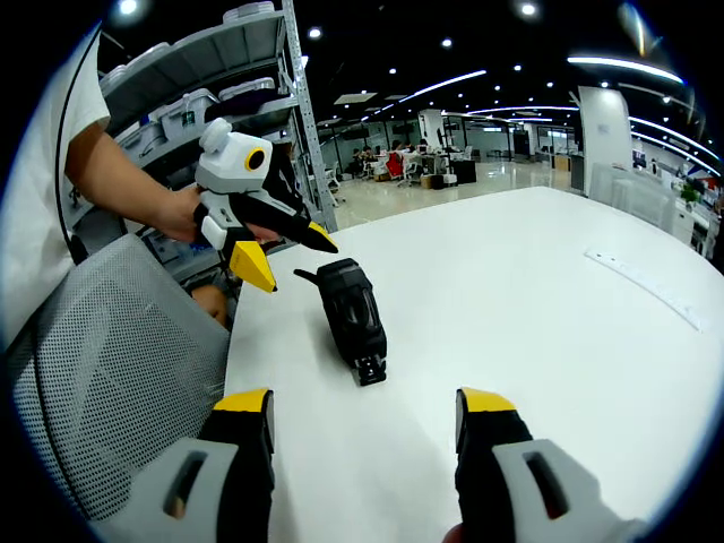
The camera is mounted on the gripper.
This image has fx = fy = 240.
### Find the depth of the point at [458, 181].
154.4 in or so.

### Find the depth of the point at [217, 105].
24.7 in or so.

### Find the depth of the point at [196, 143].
27.3 in or so.

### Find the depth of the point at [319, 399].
7.5 in or so.

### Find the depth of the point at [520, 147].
187.4 in or so.

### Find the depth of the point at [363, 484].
4.7 in or so.

